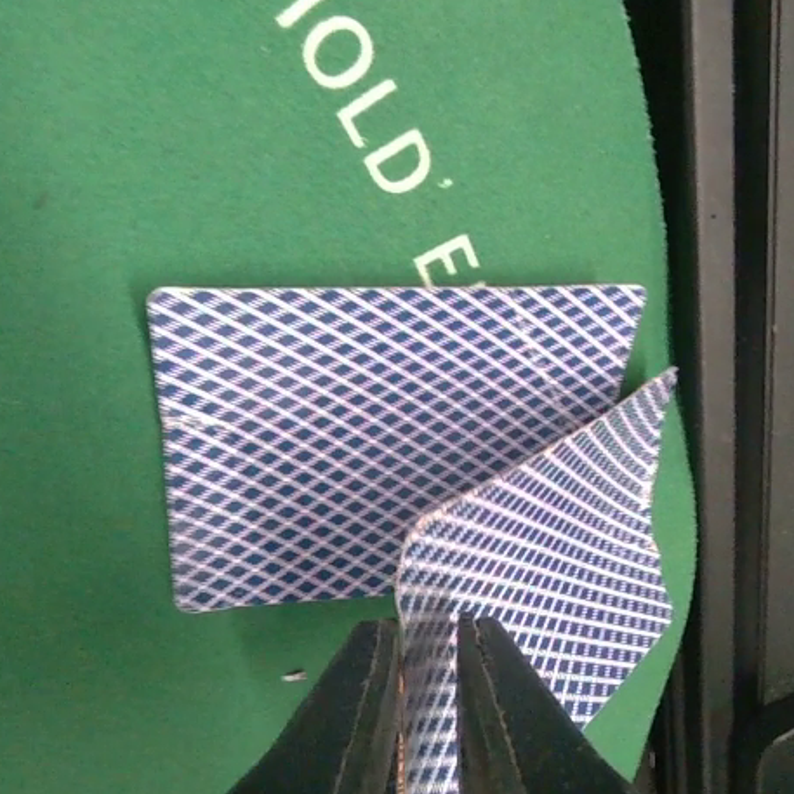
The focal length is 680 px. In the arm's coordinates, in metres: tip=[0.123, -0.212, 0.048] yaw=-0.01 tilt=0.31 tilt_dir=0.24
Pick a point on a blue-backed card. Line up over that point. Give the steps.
Blue-backed card: at (365, 438)
Going straight down, the gripper lands at: (398, 588)
Offset right in the picture: about 0.000 m
Offset up in the picture: about 0.018 m
Picture right, in the arm's axes = (cos(yaw), sin(yaw)) = (cos(-0.01), sin(-0.01)) = (1.000, -0.010)
Picture up, in the arm's axes = (-sin(yaw), cos(yaw)) = (0.010, 1.000)
Move = offset right * picture right + offset up * picture up = 0.000 * (1.000, -0.010) + 0.018 * (0.010, 1.000) = (0.000, 0.018) m
New position = tip + move = (0.123, -0.212) + (0.000, 0.018) = (0.123, -0.194) m
Distance to move = sqrt(0.000^2 + 0.018^2) = 0.018 m
Already lined up (within 0.02 m)? 0.018 < 0.02, so yes
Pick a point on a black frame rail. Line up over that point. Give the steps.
Black frame rail: at (784, 423)
Going straight down, the gripper lands at: (398, 588)
Offset right in the picture: about 0.102 m
Offset up in the picture: about 0.006 m
Picture right, in the arm's axes = (cos(yaw), sin(yaw)) = (cos(-0.01), sin(-0.01)) = (1.000, -0.010)
Picture up, in the arm's axes = (-sin(yaw), cos(yaw)) = (0.010, 1.000)
Move = offset right * picture right + offset up * picture up = 0.102 * (1.000, -0.010) + 0.006 * (0.010, 1.000) = (0.102, 0.005) m
New position = tip + move = (0.123, -0.212) + (0.102, 0.005) = (0.225, -0.207) m
Distance to move = sqrt(0.102^2 + 0.005^2) = 0.102 m
Already lined up (within 0.02 m)? 0.102 >= 0.02, so no
